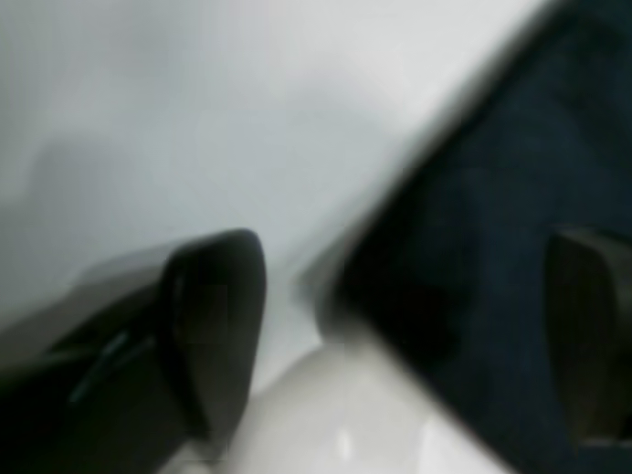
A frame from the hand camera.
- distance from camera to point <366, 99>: 5 inches
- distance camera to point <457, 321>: 5 inches
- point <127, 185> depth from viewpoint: 5 inches
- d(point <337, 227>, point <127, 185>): 2 inches
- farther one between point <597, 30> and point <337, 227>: point <597, 30>
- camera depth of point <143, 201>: 5 inches
